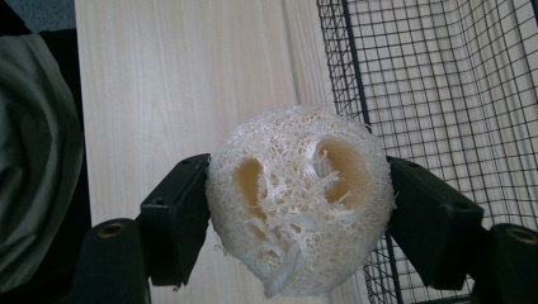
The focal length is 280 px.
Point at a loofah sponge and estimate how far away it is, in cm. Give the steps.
Location: (300, 186)
Endpoints: (240, 125), (362, 262)
Size in pixels = sqrt((362 - 240)^2 + (262 - 125)^2) = 183 px
Real size ≈ 5.5 cm
Distance = focal length * real size / size in pixels = 280 * 5.5 / 183 = 8.4 cm
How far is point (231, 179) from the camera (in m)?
0.08
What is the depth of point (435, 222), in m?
0.07
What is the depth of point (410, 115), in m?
0.27
